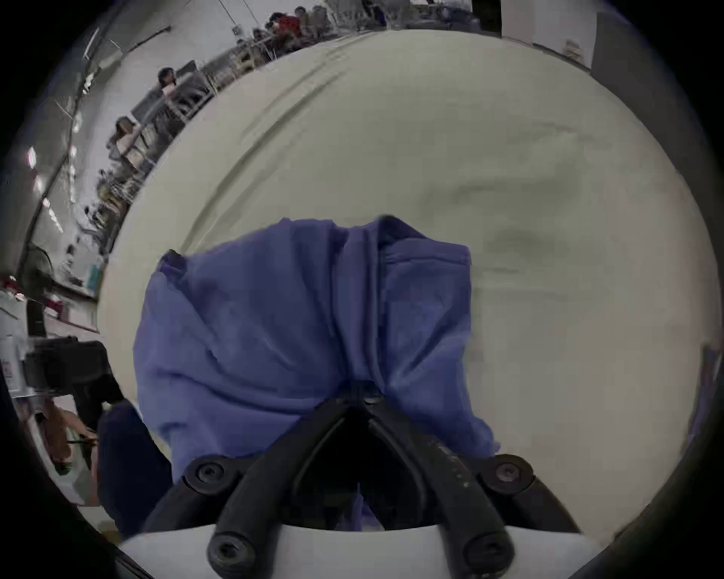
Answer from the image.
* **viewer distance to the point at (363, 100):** 19.3 cm.
